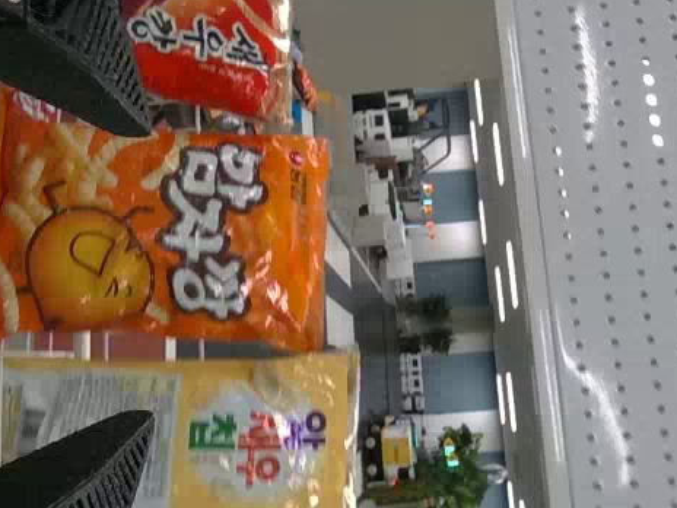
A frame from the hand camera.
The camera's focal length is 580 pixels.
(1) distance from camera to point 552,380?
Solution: roughly 39.1 cm
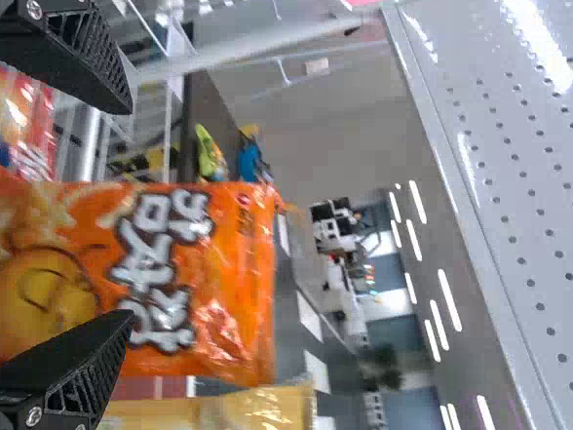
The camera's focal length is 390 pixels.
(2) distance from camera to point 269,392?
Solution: roughly 24.6 cm
